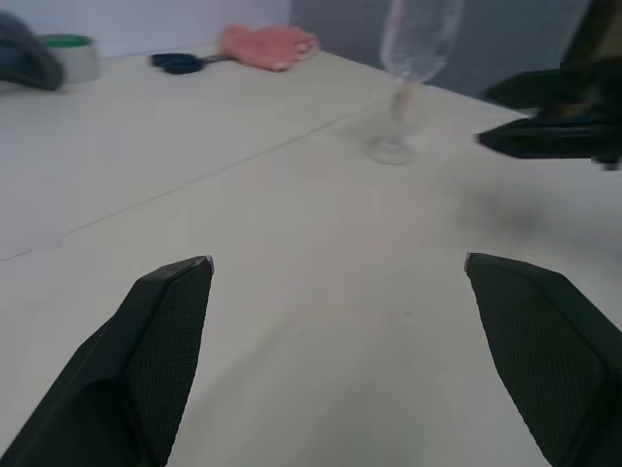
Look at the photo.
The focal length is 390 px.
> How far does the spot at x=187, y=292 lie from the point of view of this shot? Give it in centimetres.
8.4 centimeters
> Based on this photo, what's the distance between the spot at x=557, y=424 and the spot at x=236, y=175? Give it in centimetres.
34.5 centimeters
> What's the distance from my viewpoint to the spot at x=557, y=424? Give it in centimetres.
6.8 centimeters
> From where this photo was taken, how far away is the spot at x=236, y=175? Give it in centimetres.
37.8 centimeters
